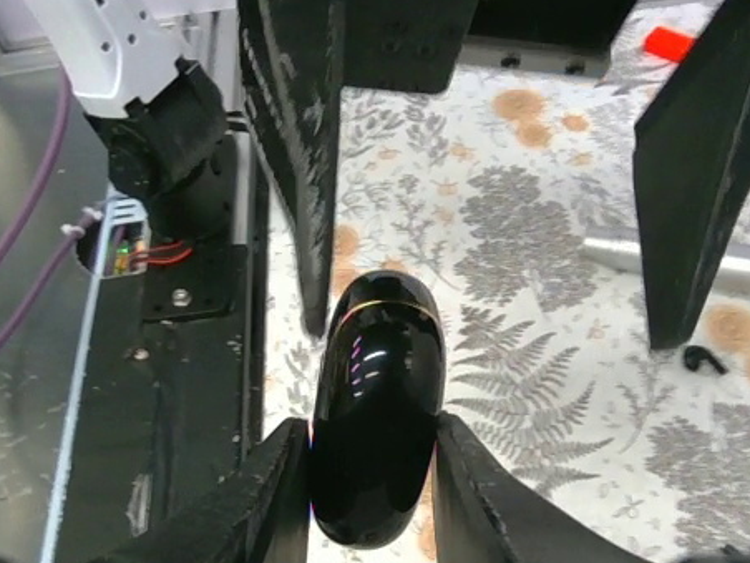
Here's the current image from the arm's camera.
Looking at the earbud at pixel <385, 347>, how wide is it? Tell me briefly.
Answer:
Maybe 21mm.
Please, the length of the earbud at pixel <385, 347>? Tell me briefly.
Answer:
Roughly 54mm.
